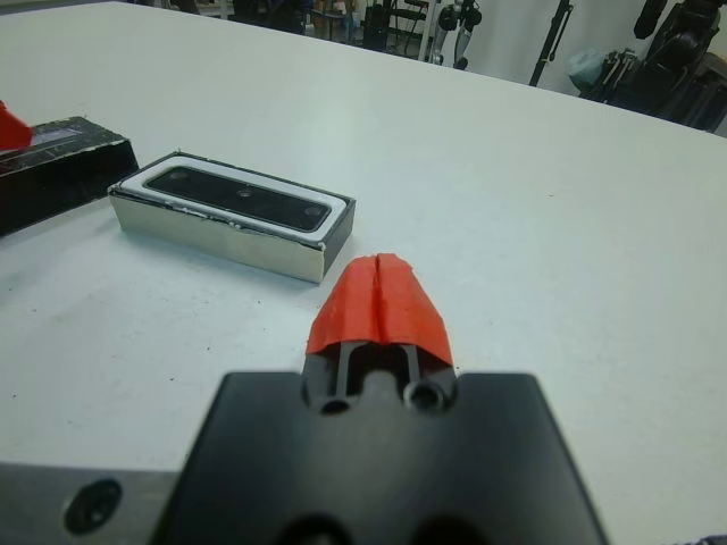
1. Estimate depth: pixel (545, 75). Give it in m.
2.560 m
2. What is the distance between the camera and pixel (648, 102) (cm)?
145.2 cm
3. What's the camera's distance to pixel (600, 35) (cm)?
229.1 cm
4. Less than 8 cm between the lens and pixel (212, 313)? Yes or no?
no
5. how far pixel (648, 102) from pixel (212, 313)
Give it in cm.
200.8 cm
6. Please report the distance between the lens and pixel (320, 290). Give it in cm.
15.4 cm
